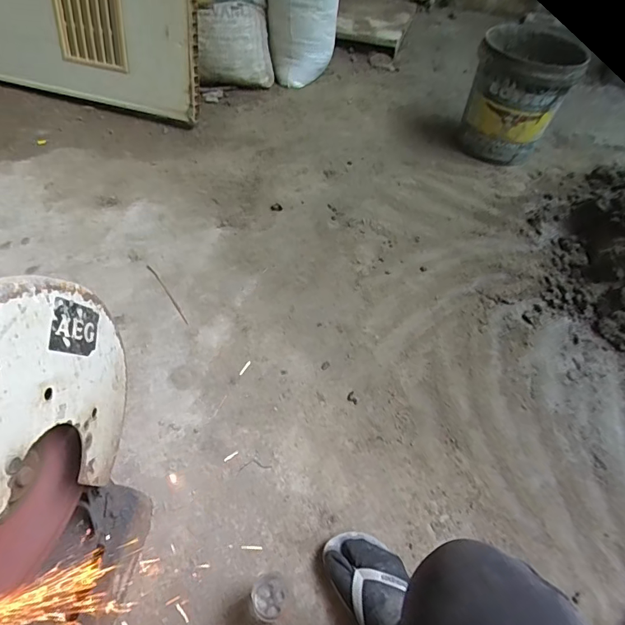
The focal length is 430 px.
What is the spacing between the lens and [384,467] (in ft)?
2.637

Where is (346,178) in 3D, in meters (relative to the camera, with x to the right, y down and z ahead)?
(0.105, -0.413, 1.337)

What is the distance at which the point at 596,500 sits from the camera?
810 millimetres

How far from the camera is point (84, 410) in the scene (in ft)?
1.483

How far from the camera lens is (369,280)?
3.576 ft

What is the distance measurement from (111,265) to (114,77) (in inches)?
30.12

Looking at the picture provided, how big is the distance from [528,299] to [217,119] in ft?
3.787

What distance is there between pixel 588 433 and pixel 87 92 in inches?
69.86

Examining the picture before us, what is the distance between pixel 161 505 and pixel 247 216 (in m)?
0.760

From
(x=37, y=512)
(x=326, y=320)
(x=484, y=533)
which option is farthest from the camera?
(x=326, y=320)

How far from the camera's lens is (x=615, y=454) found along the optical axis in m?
0.870

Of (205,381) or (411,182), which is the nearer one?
(205,381)

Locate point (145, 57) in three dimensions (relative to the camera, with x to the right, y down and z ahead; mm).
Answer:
(-522, -796, 1350)

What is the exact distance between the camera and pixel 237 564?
2.256ft

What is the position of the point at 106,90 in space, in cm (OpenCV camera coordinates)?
(-69.3, -74.6, 145.3)

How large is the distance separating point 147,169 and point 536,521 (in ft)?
4.256

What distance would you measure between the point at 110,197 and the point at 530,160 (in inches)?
51.61

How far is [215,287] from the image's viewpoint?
104.4cm

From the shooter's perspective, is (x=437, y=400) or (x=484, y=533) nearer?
(x=484, y=533)

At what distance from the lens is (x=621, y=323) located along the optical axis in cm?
103.1

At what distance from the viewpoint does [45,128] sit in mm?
1399

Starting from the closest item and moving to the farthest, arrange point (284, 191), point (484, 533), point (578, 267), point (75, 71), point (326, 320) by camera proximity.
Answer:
point (484, 533)
point (326, 320)
point (578, 267)
point (284, 191)
point (75, 71)

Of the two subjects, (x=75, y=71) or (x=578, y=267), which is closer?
(x=578, y=267)
